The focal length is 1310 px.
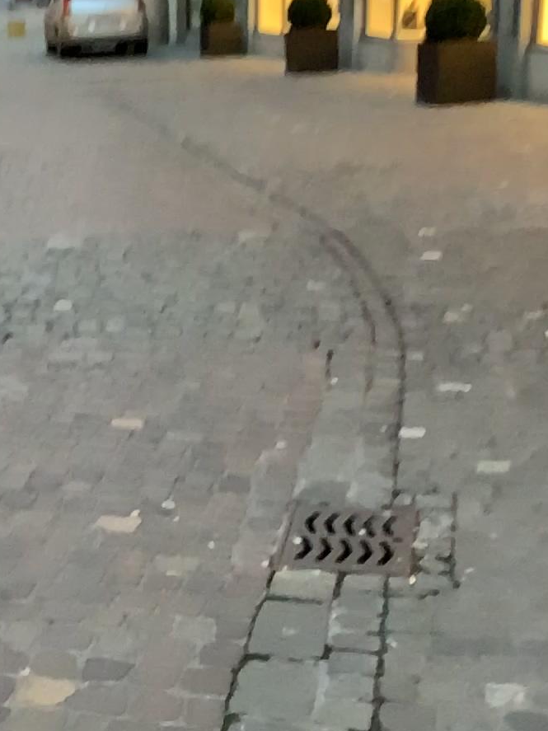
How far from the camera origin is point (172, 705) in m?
2.45

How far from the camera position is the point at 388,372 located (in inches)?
179

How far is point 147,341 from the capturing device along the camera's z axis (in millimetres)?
4772

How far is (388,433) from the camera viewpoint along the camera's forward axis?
13.2ft

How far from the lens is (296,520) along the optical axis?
11.1 feet

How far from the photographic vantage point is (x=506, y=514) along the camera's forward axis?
135 inches

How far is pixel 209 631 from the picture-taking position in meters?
2.75

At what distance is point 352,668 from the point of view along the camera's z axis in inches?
104
